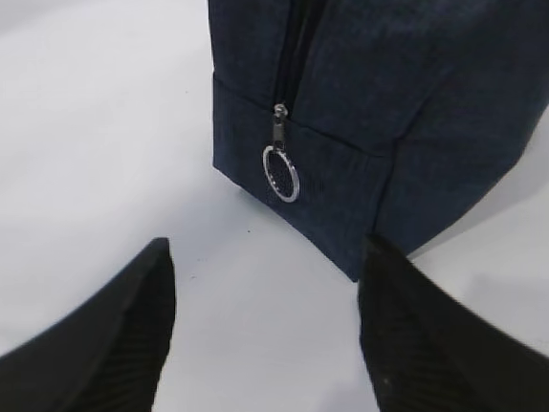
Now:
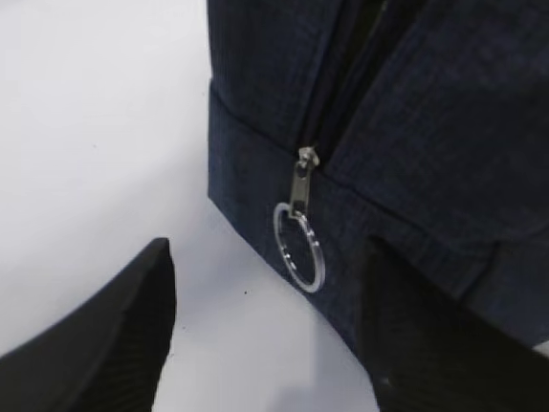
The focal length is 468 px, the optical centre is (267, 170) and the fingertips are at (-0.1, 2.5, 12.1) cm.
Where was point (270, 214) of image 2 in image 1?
[260, 157]
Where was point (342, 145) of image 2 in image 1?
[298, 97]
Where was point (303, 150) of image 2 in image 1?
[277, 106]
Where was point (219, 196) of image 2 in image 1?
[222, 158]
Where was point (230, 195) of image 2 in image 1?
[231, 152]
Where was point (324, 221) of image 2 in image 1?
[296, 152]
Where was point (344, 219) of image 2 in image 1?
[307, 148]
